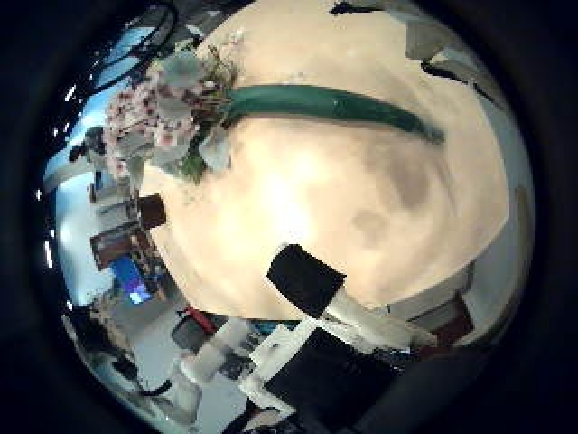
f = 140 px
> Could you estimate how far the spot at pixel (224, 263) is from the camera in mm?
284
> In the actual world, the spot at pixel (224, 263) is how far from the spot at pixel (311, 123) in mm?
311
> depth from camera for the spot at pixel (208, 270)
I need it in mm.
332
